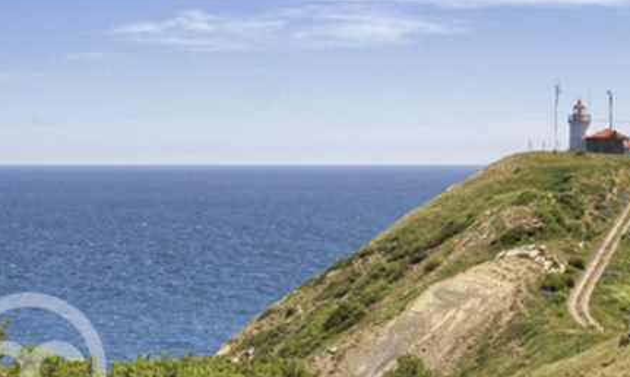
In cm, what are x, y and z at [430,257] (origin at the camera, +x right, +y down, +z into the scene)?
(858, 517, 7192)

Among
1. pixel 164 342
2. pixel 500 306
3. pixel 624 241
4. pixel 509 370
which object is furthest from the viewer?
pixel 164 342

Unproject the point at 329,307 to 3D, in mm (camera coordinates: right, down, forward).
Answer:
(1038, 8425, 68404)

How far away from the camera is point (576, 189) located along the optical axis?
7901 centimetres

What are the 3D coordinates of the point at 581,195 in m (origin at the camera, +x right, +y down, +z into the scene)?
(21.27, 0.54, 77.50)

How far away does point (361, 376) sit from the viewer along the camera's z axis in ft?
177

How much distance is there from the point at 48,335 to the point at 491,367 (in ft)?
141

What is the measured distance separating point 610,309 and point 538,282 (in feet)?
19.0

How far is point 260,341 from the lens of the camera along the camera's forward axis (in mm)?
68259

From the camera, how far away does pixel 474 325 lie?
181 ft

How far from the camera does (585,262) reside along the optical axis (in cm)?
6284

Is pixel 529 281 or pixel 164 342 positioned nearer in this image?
pixel 529 281

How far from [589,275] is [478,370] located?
14.1 metres

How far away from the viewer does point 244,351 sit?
2653 inches

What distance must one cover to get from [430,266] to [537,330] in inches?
719

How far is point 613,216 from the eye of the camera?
7331 cm

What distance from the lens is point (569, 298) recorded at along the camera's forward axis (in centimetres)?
5616

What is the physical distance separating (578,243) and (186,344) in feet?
105

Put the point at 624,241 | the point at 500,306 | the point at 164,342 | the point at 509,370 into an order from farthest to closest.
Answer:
the point at 164,342 > the point at 624,241 > the point at 500,306 > the point at 509,370

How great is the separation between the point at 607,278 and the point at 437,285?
10.5m

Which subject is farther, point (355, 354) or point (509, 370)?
point (355, 354)

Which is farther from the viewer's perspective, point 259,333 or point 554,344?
point 259,333

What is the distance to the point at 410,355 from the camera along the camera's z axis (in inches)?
1987
